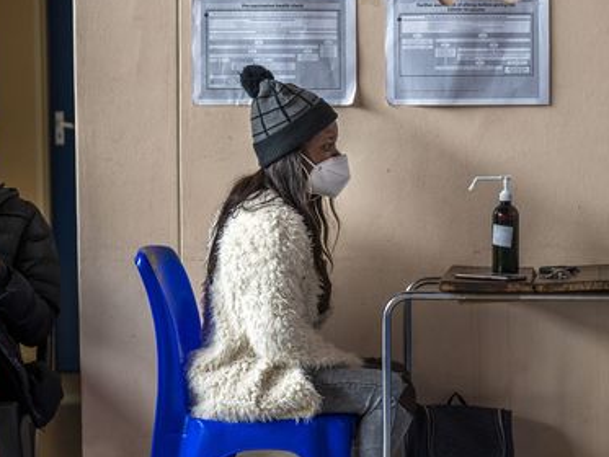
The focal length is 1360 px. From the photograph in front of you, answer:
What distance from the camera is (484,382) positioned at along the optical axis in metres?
3.39

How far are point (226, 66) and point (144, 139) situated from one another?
0.28 m

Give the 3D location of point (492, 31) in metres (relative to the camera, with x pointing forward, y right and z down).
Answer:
(3.31, 0.46, -0.48)

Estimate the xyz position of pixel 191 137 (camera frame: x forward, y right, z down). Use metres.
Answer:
(3.42, -0.28, -0.23)

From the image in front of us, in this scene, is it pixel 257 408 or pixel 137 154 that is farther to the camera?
pixel 137 154

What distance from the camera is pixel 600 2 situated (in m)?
3.29

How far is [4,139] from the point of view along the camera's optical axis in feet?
21.9

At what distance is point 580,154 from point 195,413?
1.14 metres

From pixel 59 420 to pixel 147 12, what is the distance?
8.04ft

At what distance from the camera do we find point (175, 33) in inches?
134

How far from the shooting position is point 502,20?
3.31 metres

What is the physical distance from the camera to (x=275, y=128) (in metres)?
3.09

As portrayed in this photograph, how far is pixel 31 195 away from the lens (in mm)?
6675

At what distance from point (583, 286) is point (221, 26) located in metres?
1.15

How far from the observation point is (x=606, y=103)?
3303 mm

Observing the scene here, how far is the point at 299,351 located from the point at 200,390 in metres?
0.24

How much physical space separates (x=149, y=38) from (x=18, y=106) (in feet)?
11.3

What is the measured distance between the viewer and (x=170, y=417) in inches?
121

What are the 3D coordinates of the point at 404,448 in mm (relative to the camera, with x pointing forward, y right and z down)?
(3053, 225, 496)
